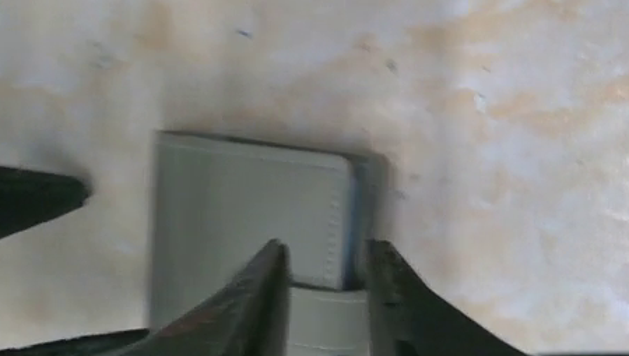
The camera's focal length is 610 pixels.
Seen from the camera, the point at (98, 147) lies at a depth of 0.234 meters.
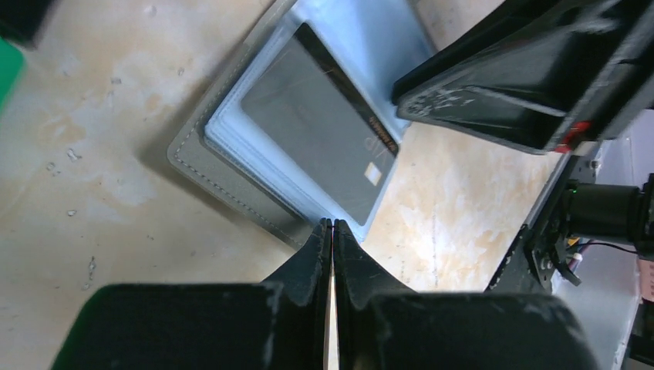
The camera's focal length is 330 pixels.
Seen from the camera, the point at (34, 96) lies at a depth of 0.101 meters.
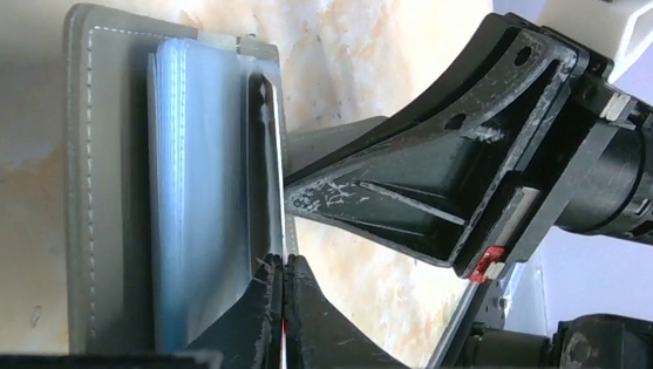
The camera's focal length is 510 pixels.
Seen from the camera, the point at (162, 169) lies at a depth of 0.113 meters.
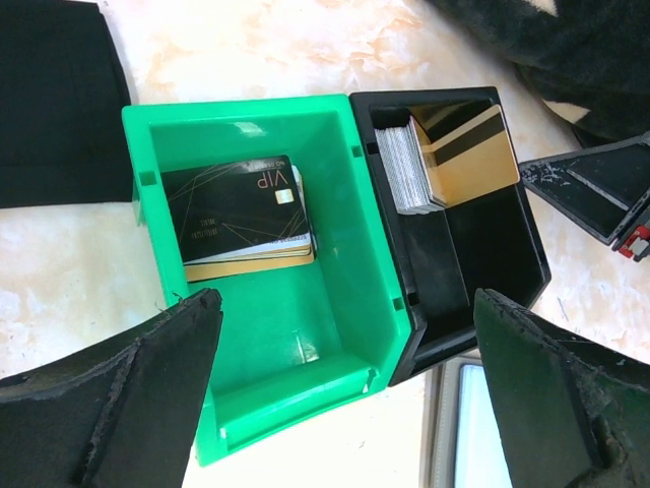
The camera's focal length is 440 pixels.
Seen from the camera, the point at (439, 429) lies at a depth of 0.318 meters.
